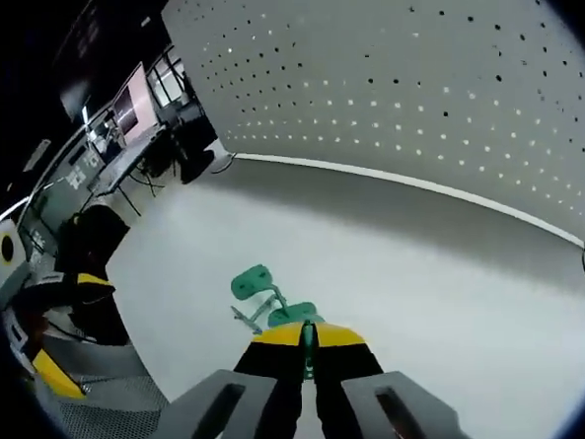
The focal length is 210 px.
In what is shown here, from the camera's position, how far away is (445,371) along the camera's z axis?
9.7 centimetres

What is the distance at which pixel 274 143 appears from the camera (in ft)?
1.05

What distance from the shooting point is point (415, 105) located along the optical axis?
0.15 metres

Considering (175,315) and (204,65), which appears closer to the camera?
(175,315)

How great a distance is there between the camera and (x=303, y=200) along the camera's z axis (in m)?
0.27

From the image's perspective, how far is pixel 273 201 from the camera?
0.28 m

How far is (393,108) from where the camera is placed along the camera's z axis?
6.82 inches

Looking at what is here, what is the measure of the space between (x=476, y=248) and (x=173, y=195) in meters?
0.53

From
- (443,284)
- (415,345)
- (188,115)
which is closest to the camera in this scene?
(415,345)

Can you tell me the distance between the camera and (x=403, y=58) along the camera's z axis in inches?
4.92

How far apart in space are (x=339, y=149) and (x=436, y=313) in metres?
0.22

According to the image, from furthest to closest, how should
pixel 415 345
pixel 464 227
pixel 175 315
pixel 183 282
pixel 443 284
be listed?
1. pixel 183 282
2. pixel 175 315
3. pixel 464 227
4. pixel 443 284
5. pixel 415 345

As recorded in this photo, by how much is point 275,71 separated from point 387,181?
20.0cm

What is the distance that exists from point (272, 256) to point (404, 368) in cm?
17.1

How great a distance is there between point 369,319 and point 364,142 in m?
0.19

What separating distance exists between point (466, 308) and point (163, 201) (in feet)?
1.79

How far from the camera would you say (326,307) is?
0.17 meters

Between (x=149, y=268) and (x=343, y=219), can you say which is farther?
(x=149, y=268)

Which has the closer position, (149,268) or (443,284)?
(443,284)

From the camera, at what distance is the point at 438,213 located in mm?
192

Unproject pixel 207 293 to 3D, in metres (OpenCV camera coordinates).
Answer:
(-0.099, 0.084, 0.217)

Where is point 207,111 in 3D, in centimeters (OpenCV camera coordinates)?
(-16.9, -21.0, 34.6)

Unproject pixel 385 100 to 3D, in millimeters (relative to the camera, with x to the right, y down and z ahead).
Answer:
(92, -122, 171)
